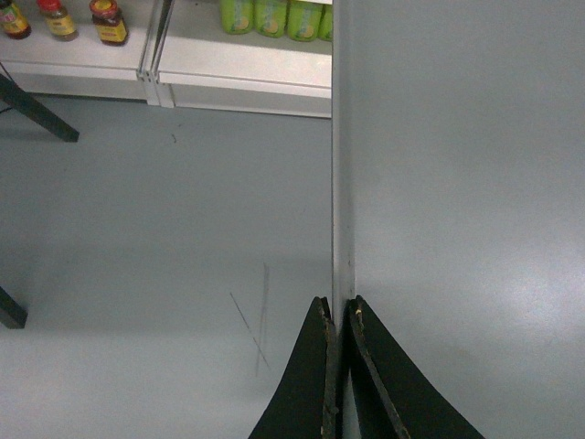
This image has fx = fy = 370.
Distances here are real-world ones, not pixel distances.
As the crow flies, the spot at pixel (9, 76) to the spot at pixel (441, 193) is 1282mm.
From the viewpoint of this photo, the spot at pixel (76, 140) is 1063mm away.
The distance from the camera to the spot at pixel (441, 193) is 116mm.
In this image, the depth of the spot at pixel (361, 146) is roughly 118mm.
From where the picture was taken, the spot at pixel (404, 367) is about 72mm away.
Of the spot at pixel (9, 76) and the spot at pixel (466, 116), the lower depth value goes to the spot at pixel (466, 116).
